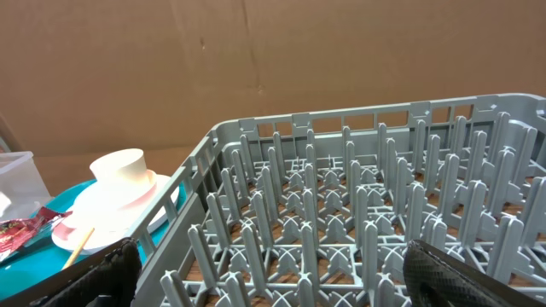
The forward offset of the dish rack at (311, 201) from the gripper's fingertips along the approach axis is 21 cm.
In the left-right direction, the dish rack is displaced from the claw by 5 cm to the right.
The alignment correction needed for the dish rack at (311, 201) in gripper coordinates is 5 cm to the right and 12 cm down.
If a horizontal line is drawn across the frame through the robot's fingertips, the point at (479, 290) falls below it.
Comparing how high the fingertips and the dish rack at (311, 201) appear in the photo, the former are lower.
